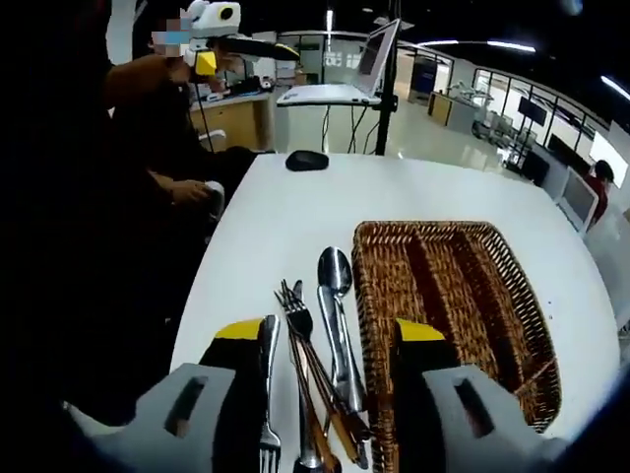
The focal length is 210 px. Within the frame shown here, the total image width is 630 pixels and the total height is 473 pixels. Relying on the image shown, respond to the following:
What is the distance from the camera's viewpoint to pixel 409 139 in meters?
2.88

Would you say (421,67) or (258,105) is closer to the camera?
(258,105)

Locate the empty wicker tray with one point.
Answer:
(522, 304)

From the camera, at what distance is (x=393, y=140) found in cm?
277.7

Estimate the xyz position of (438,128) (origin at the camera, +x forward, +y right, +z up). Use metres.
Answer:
(3.621, 2.445, 2.199)

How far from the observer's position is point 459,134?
11.779 feet

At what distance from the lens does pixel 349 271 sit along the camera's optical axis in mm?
256

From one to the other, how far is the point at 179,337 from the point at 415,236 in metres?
0.33

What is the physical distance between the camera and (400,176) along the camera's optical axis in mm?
453

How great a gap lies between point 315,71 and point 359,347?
658.9cm

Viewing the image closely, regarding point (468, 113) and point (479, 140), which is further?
point (479, 140)

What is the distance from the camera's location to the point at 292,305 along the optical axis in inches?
8.94

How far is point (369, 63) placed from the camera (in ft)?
1.54

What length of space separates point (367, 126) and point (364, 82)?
10.043ft

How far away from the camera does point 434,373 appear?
2.18 inches

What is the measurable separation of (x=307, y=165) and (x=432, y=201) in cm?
28.4

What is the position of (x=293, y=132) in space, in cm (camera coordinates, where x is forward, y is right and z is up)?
(280.8, -46.3, 144.5)
